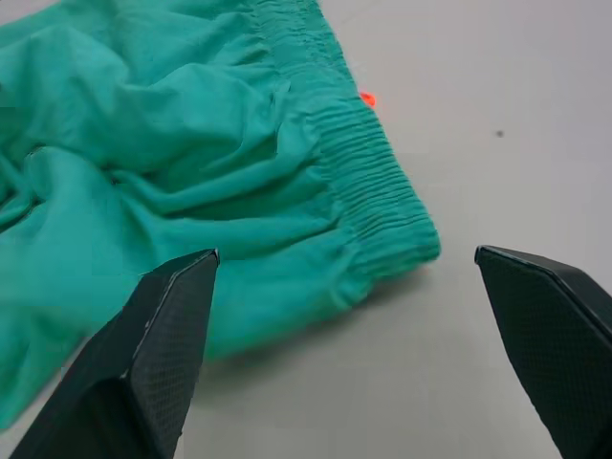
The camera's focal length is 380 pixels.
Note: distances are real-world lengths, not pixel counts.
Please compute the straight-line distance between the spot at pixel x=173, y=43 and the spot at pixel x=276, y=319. 13.5cm
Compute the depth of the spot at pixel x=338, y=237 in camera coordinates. 13.4cm
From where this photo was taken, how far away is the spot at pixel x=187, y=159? 14.1cm
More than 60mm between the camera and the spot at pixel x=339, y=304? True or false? true
